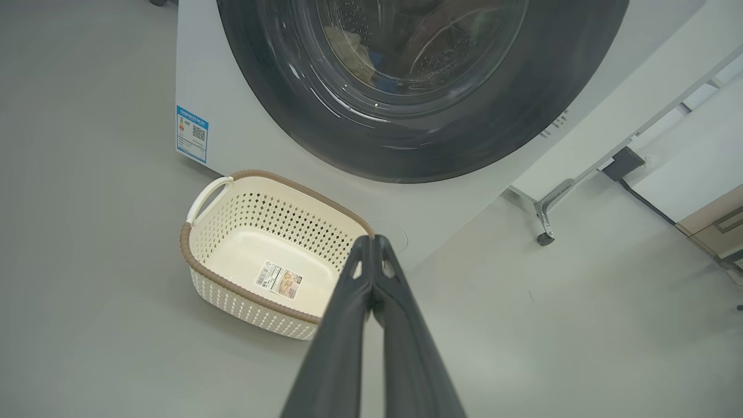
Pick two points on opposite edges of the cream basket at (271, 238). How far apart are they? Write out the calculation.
True size ~ 24.4 cm
Edges: (230, 313), (301, 185)
Size in the image = sqrt((301 - 230)**2 + (313 - 185)**2) = 146 px
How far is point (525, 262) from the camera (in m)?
1.019
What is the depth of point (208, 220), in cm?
45.5
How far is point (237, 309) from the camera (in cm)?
41.3
